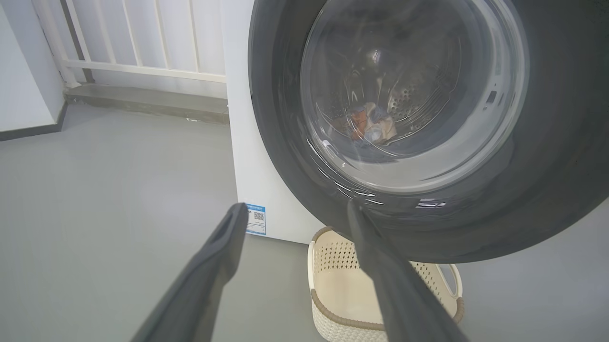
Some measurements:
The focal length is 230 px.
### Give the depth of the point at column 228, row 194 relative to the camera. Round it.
33 inches

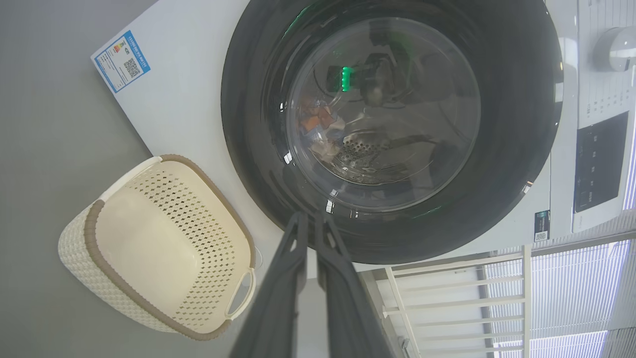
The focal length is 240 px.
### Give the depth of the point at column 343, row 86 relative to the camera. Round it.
15 inches

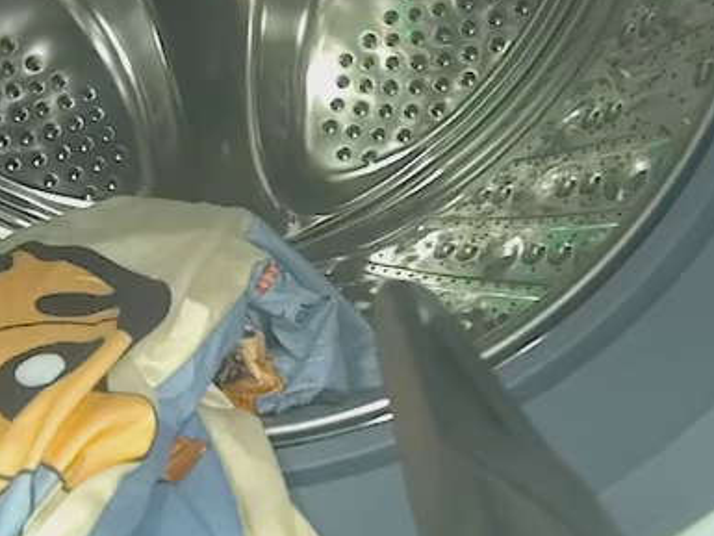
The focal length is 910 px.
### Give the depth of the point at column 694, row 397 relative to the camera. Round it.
9 inches

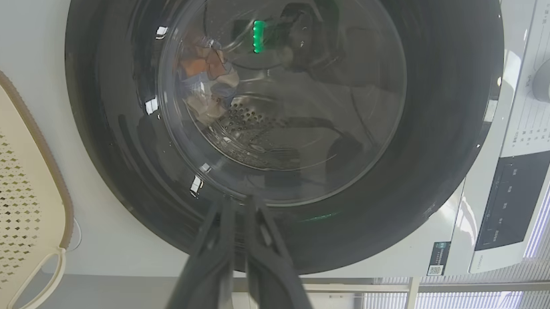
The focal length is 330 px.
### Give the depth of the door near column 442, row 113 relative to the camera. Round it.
15 inches

